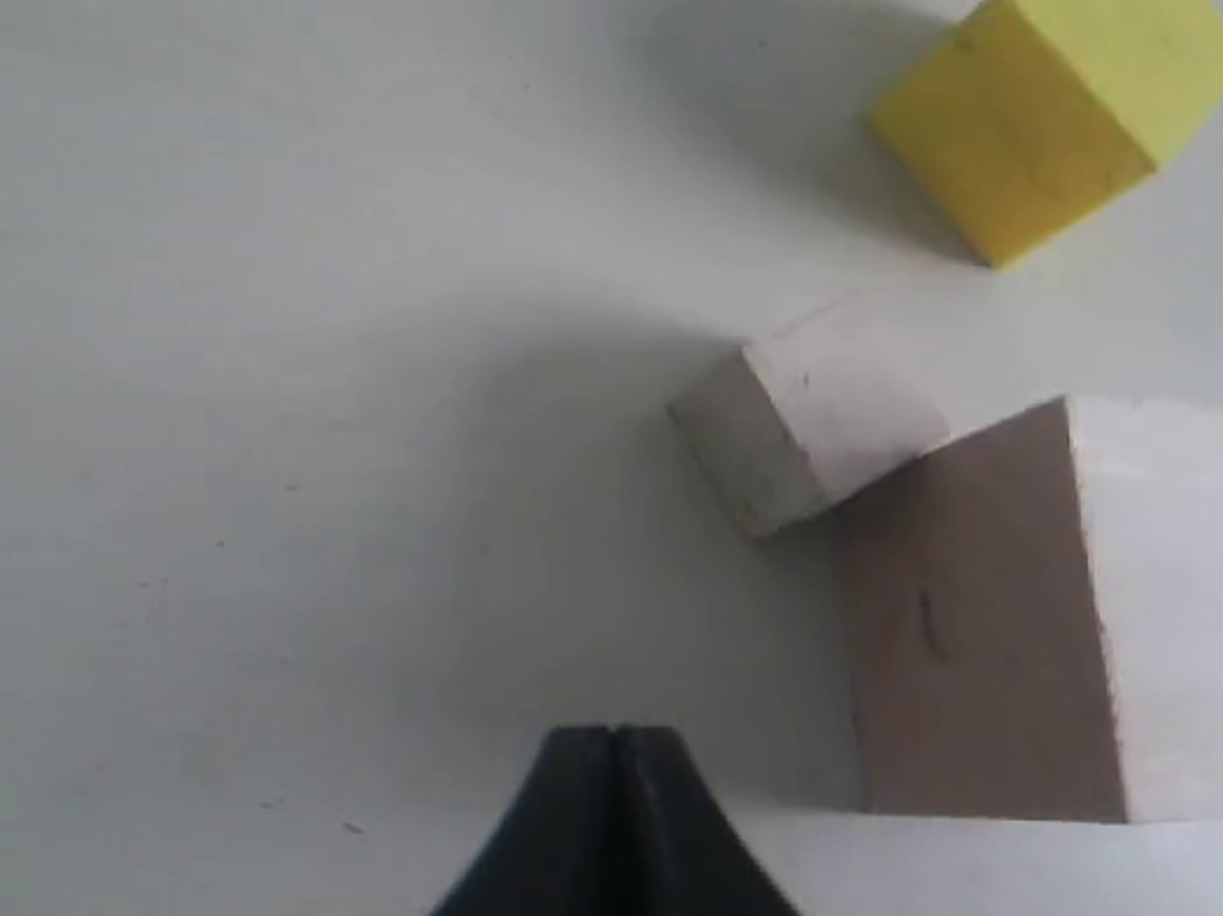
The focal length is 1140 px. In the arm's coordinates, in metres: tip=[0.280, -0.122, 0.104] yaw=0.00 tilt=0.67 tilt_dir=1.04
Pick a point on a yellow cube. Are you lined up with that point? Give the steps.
Yellow cube: pixel (1051, 103)
Where the gripper would land, going straight down: (390, 780)
Gap right in the picture ≈ 0.147 m
Gap up in the picture ≈ 0.162 m
Picture right, in the arm's axes = (cos(yaw), sin(yaw)) = (cos(0.00), sin(0.00)) = (1.000, 0.000)
Picture up, in the arm's axes = (-sin(yaw), cos(yaw)) = (0.000, 1.000)
Move = gap right × picture right + gap up × picture up = 0.147 × (1.000, 0.000) + 0.162 × (0.000, 1.000) = (0.147, 0.162) m
Goal = tip + move = (0.280, -0.122) + (0.147, 0.162) = (0.427, 0.040) m
Length of the move = √(0.147² + 0.162²) = 0.219 m
Lined up (within 0.02 m)? 0.219 ≥ 0.02, so no
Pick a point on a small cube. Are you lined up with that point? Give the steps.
Small cube: pixel (797, 420)
Where the gripper would land, going straight down: (390, 780)
Gap right in the picture ≈ 0.078 m
Gap up in the picture ≈ 0.076 m
Picture right, in the arm's axes = (cos(yaw), sin(yaw)) = (cos(0.00), sin(0.00)) = (1.000, 0.000)
Picture up, in the arm's axes = (-sin(yaw), cos(yaw)) = (0.000, 1.000)
Move = gap right × picture right + gap up × picture up = 0.078 × (1.000, 0.000) + 0.076 × (0.000, 1.000) = (0.078, 0.076) m
Goal = tip + move = (0.280, -0.122) + (0.078, 0.076) = (0.358, -0.046) m
Length of the move = √(0.078² + 0.076²) = 0.109 m
Lined up (within 0.02 m)? 0.109 ≥ 0.02, so no
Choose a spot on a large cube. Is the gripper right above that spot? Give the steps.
Large cube: pixel (1105, 593)
Where the gripper would land, going straight down: (390, 780)
Gap right in the picture ≈ 0.113 m
Gap up in the picture ≈ 0.035 m
Picture right, in the arm's axes = (cos(yaw), sin(yaw)) = (cos(0.00), sin(0.00)) = (1.000, 0.000)
Picture up, in the arm's axes = (-sin(yaw), cos(yaw)) = (0.000, 1.000)
Move = gap right × picture right + gap up × picture up = 0.113 × (1.000, 0.000) + 0.035 × (0.000, 1.000) = (0.113, 0.035) m
Goal = tip + move = (0.280, -0.122) + (0.113, 0.035) = (0.393, -0.087) m
Length of the move = √(0.113² + 0.035²) = 0.118 m
Lined up (within 0.02 m)? 0.118 ≥ 0.02, so no
